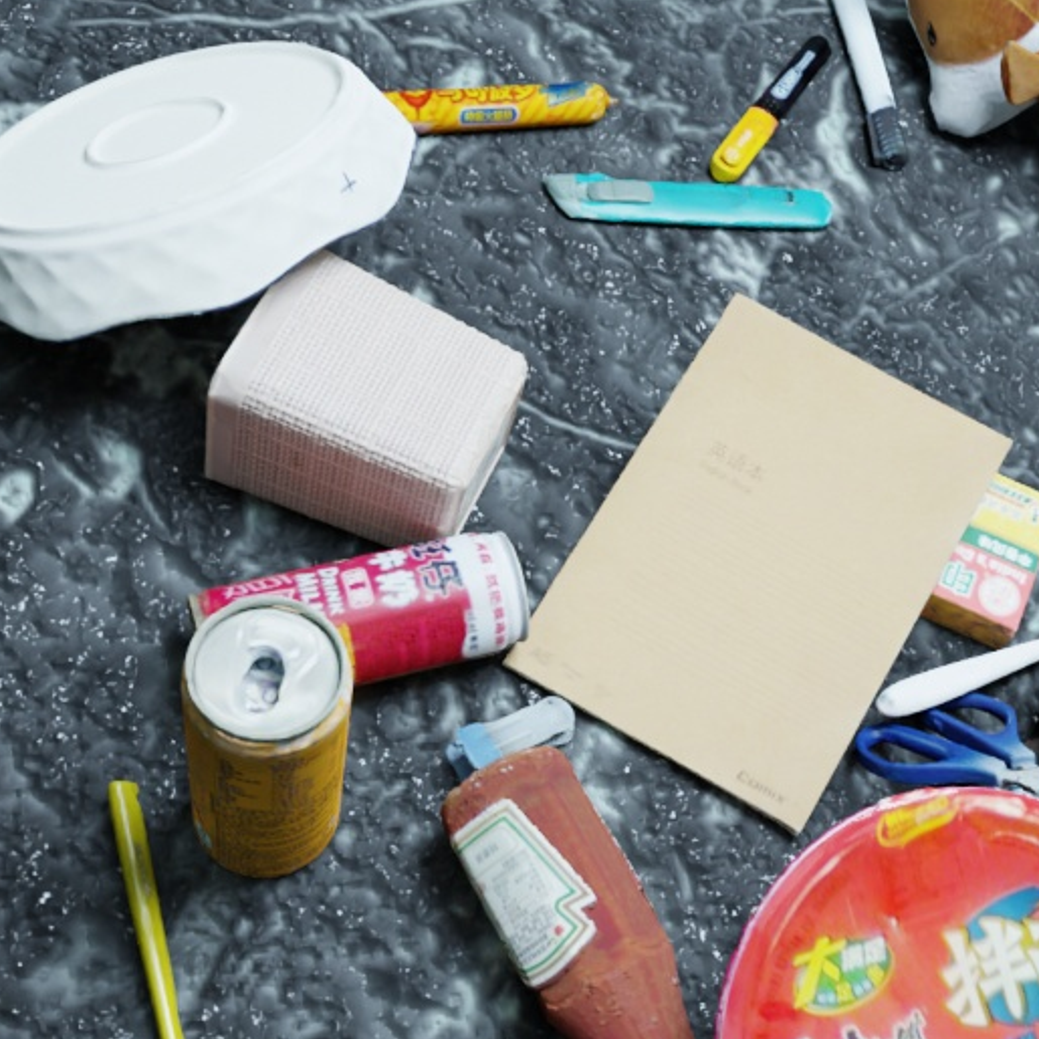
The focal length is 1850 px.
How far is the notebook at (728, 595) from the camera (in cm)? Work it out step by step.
Edges: (868, 363), (649, 749)
Real size ≈ 20.0 cm
Size in pixels = √((868 − 649)² + (749 − 363)²) = 444 px
Depth = focal length × real size / size in pixels = 1850 × 20.0 / 444 = 83.3 cm
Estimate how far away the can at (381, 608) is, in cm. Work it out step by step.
Edges: (193, 621), (515, 550)
Real size ≈ 13.8 cm
Size in pixels = √((515 − 193)² + (621 − 550)²) = 330 px
Depth = focal length × real size / size in pixels = 1850 × 13.8 / 330 = 77.4 cm
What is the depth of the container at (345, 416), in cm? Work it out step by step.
Edges: (229, 345), (491, 475)
Real size ≈ 12.7 cm
Size in pixels = √((491 − 229)² + (475 − 345)²) = 292 px
Depth = focal length × real size / size in pixels = 1850 × 12.7 / 292 = 80.5 cm
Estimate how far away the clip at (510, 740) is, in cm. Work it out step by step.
Edges: (445, 757), (575, 714)
Real size ≈ 5.8 cm
Size in pixels = √((575 − 445)² + (757 − 714)²) = 137 px
Depth = focal length × real size / size in pixels = 1850 × 5.8 / 137 = 78.3 cm
